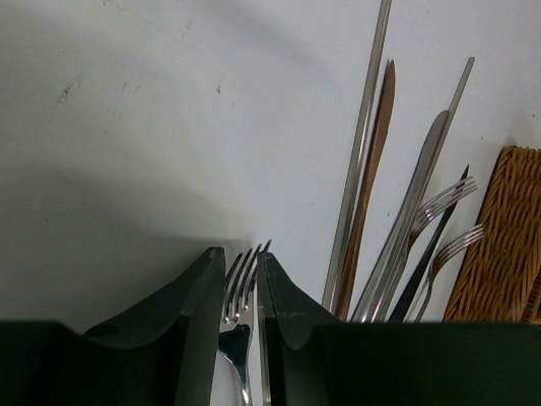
- So which is further, the spot at pixel (271,16) or the spot at pixel (367,82)?
= spot at pixel (367,82)
- I want to know how far the spot at pixel (412,247) is from the camera. I need it in centimeters. Number only.
= 29.8
- Find the distance between the fork located at (242,280) and the camera. I need it in centimeters. Number only.
= 16.1
